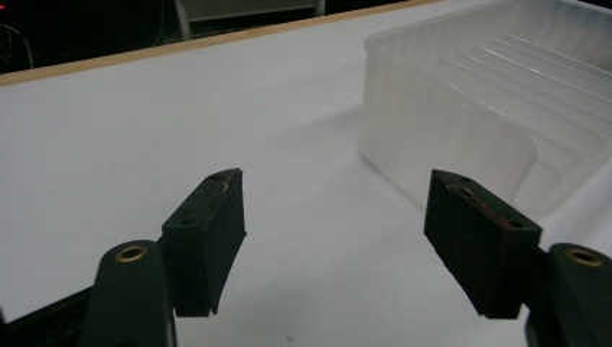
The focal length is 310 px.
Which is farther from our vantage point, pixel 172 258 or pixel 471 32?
pixel 471 32

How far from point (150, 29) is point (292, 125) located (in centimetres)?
167.3

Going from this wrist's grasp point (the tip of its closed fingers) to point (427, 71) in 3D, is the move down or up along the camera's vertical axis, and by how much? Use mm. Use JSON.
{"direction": "up", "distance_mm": 93}

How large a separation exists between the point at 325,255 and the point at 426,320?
0.068m

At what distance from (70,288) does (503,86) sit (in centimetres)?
38.3

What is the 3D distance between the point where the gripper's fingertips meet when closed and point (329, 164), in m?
0.146

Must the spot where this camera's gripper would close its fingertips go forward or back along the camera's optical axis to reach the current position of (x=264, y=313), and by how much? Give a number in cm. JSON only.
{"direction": "forward", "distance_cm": 6.0}

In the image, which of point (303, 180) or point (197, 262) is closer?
point (197, 262)

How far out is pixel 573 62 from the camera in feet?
0.932

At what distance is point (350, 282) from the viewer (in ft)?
0.616

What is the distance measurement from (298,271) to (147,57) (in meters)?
0.330

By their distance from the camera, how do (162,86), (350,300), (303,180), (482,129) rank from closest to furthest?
(482,129) → (350,300) → (303,180) → (162,86)

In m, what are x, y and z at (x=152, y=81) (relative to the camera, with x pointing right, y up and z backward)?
(-0.166, 0.099, -0.337)

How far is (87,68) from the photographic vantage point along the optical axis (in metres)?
0.359

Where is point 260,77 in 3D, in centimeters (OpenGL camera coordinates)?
(-5.1, 10.8, -35.1)

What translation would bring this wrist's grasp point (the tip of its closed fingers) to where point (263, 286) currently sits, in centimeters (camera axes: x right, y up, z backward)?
(-3.5, -5.9, -7.0)

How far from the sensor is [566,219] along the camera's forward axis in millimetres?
225

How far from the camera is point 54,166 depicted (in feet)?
0.803

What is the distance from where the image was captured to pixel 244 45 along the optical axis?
406 mm

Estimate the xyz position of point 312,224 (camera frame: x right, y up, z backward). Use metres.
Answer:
(0.004, -0.035, -0.216)

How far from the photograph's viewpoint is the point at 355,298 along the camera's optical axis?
0.181m

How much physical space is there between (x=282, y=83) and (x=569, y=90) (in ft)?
0.916

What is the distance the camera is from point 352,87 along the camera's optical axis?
344mm

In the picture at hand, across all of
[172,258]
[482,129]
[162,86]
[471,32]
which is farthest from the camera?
[162,86]

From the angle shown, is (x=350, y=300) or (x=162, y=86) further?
(x=162, y=86)

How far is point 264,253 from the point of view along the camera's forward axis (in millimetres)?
199

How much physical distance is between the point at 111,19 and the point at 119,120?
1525 millimetres
